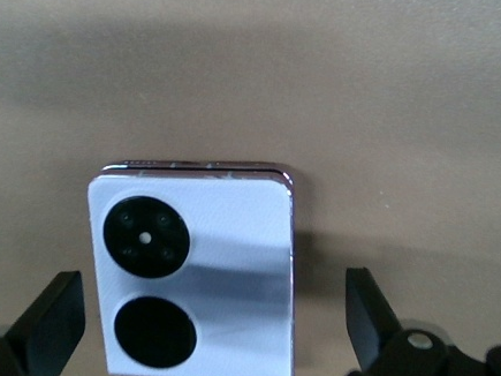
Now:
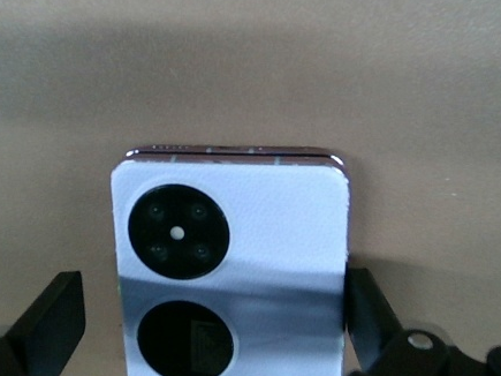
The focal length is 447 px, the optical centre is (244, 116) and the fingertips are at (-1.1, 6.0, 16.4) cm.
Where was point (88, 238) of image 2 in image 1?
[79, 231]
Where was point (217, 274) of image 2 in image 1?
[181, 273]
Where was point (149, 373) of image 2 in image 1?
[125, 359]
